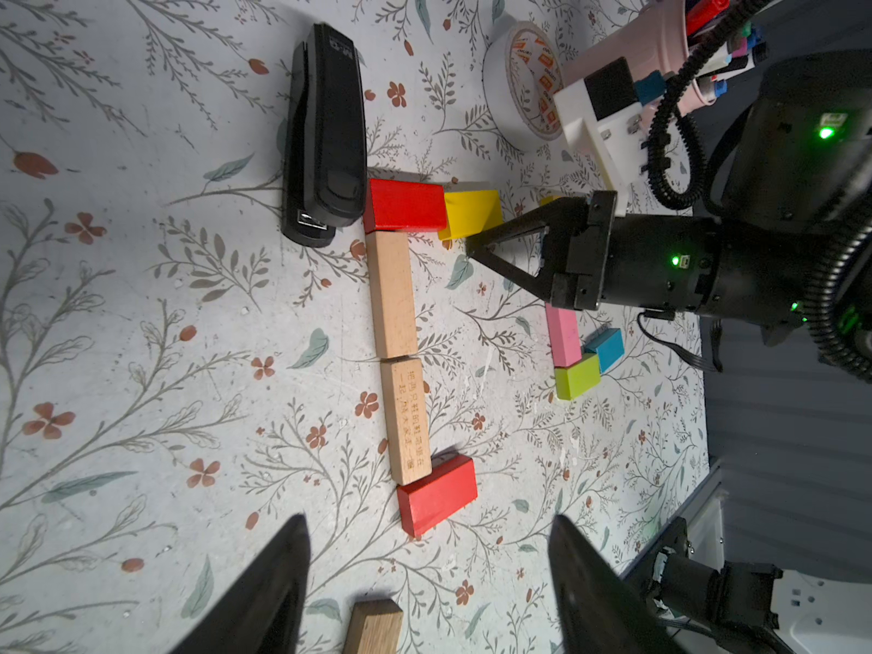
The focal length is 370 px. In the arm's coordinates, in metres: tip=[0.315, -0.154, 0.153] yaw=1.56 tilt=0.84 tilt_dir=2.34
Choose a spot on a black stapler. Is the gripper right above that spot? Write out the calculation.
Black stapler: pixel (325, 164)
Going straight down, the gripper lands at: (274, 442)
Error right in the image ~ 0.005 m
Error up in the image ~ 0.129 m
Image right, in the arm's axes = (cos(yaw), sin(yaw)) = (cos(1.56), sin(1.56)) = (0.011, 1.000)
Image up, in the arm's axes = (-sin(yaw), cos(yaw)) = (-1.000, 0.011)
Move = error right * image right + error up * image up = 0.005 * (0.011, 1.000) + 0.129 * (-1.000, 0.011) = (-0.129, 0.006) m
New position = tip + move = (0.315, -0.154) + (-0.129, 0.006) = (0.186, -0.148) m
Length of the move = sqrt((-0.129)**2 + 0.006**2) = 0.129 m
Lined up (within 0.02 m)? 0.129 >= 0.02, so no
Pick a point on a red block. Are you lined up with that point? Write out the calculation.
Red block: pixel (441, 494)
Going straight down, the gripper lands at: (274, 442)
Error right in the image ~ 0.108 m
Error up in the image ~ -0.045 m
Image right, in the arm's axes = (cos(yaw), sin(yaw)) = (cos(1.56), sin(1.56)) = (0.011, 1.000)
Image up, in the arm's axes = (-sin(yaw), cos(yaw)) = (-1.000, 0.011)
Move = error right * image right + error up * image up = 0.108 * (0.011, 1.000) + (-0.045) * (-1.000, 0.011) = (0.046, 0.108) m
New position = tip + move = (0.315, -0.154) + (0.046, 0.108) = (0.361, -0.046) m
Length of the move = sqrt(0.046**2 + 0.108**2) = 0.117 m
Lined up (within 0.02 m)? 0.117 >= 0.02, so no
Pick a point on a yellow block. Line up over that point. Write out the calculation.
Yellow block: pixel (473, 207)
Going straight down, the gripper lands at: (274, 442)
Error right in the image ~ 0.133 m
Error up in the image ~ 0.149 m
Image right, in the arm's axes = (cos(yaw), sin(yaw)) = (cos(1.56), sin(1.56)) = (0.011, 1.000)
Image up, in the arm's axes = (-sin(yaw), cos(yaw)) = (-1.000, 0.011)
Move = error right * image right + error up * image up = 0.133 * (0.011, 1.000) + 0.149 * (-1.000, 0.011) = (-0.148, 0.135) m
New position = tip + move = (0.315, -0.154) + (-0.148, 0.135) = (0.167, -0.019) m
Length of the move = sqrt((-0.148)**2 + 0.135**2) = 0.200 m
Lined up to begin with (within 0.02 m)? 0.200 >= 0.02, so no
